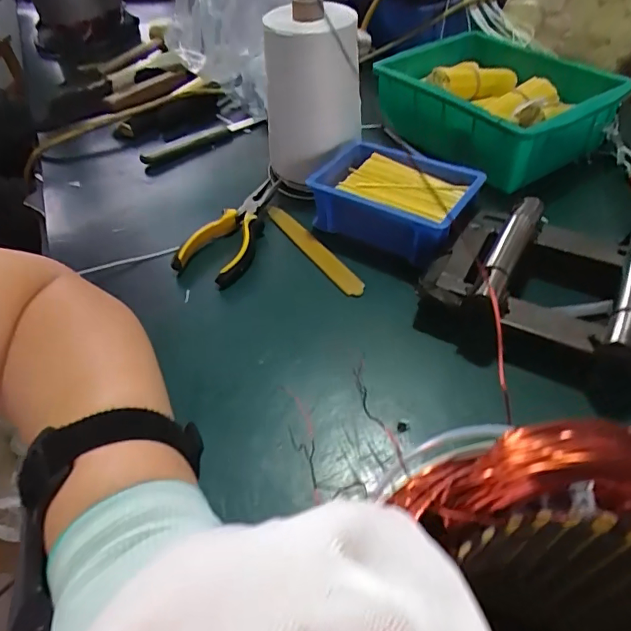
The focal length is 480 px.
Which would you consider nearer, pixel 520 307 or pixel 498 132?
pixel 520 307

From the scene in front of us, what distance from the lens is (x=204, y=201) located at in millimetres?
568

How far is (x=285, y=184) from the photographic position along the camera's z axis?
0.550m

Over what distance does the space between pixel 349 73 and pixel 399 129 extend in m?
0.101

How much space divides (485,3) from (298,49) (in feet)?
1.270

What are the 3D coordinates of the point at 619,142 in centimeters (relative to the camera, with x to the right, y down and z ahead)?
(33.6, -19.2, 53.6)

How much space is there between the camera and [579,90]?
53.8 centimetres

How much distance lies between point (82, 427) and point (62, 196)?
0.430m

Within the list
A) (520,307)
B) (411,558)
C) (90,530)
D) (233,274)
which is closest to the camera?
(411,558)

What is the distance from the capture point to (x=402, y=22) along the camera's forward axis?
71.1 cm

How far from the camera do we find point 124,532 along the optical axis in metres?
0.166

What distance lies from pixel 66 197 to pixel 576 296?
1.767ft

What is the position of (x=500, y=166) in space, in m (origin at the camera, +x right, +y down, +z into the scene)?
(0.195, -0.157, 0.509)

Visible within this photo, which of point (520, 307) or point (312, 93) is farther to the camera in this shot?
point (312, 93)

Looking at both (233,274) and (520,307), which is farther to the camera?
(233,274)

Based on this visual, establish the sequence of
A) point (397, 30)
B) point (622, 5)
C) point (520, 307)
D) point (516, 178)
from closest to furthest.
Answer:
point (520, 307) < point (516, 178) < point (622, 5) < point (397, 30)

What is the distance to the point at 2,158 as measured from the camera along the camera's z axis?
862mm

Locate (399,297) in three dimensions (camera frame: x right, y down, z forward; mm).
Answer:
(74, -16, 424)

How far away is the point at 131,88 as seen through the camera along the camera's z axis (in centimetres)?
67.7

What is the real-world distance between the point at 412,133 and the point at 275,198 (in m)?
0.207

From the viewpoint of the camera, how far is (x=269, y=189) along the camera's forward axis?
20.62 inches

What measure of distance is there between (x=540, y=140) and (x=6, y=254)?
0.466 m

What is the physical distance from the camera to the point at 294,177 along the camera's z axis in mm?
545
